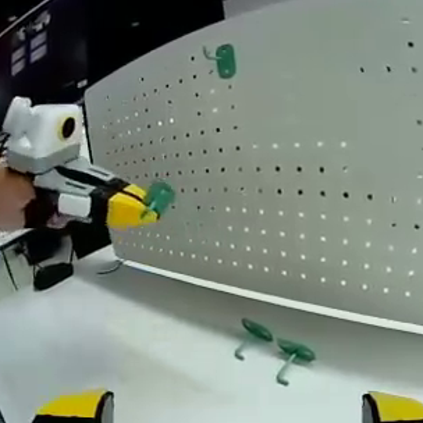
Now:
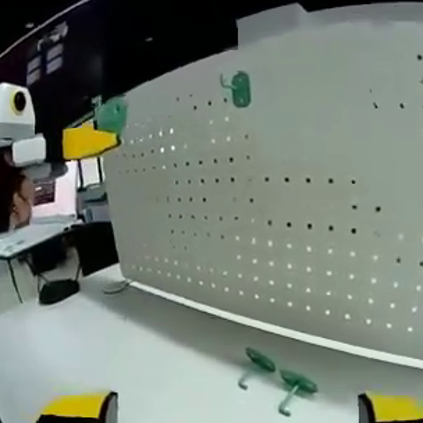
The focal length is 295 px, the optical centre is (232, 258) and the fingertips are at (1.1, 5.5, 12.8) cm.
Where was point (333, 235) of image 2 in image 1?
[325, 201]
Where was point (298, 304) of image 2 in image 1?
[292, 272]
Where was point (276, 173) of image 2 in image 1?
[264, 142]
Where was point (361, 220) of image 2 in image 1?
[353, 184]
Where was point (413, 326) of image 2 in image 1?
[411, 290]
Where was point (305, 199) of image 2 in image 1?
[295, 166]
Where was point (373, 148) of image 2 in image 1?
[362, 111]
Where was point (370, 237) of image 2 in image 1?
[363, 201]
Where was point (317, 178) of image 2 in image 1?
[307, 144]
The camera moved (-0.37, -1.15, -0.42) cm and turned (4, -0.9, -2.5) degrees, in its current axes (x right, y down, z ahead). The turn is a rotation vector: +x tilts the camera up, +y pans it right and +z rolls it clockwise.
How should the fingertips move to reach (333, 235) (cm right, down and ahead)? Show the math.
Match in image 1: (325, 201)
Lens distortion: too large to triangulate
Estimated depth ≈ 31.0 cm
Right of the camera ≈ 11.0 cm
Down from the camera ≈ -2.5 cm
From the fingertips = (right, down, depth) − fingertips = (11.0, -2.5, 31.0) − (1.1, 5.5, 12.8) = (9.9, -8.0, 18.2) cm
Would closing now pinch that exact spot? no
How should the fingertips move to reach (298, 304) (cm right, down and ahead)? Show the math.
Match in image 1: (292, 272)
Lens distortion: small
Corrected for the turn = (292, 272) rotated by (-4, 0.9, 2.5) degrees = (296, 296)
Parallax in y = 296 − 304 = -8 px, too small to triangulate
Estimated depth ≈ 36.5 cm
Right of the camera ≈ 8.3 cm
Down from the camera ≈ 5.8 cm
From the fingertips = (right, down, depth) − fingertips = (8.3, 5.8, 36.5) − (1.1, 5.5, 12.8) = (7.2, 0.3, 23.7) cm
Would closing now pinch that exact spot? no
